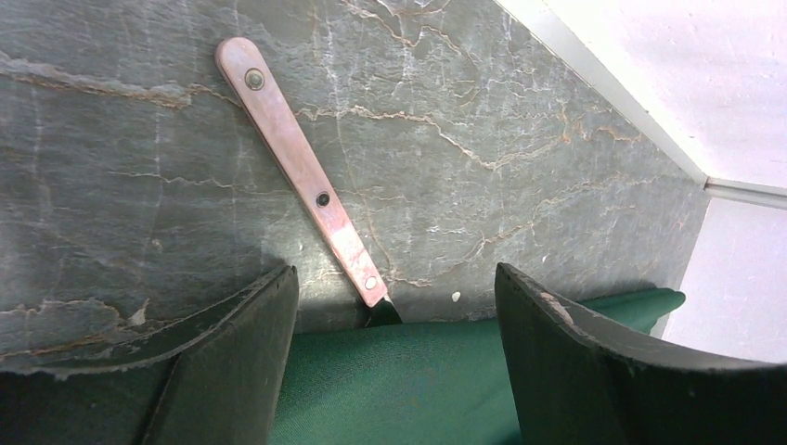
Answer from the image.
Measured from the camera, the slim pale handle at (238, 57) is 11.3 centimetres away.
Relative to my fingers, the slim pale handle is on my left.
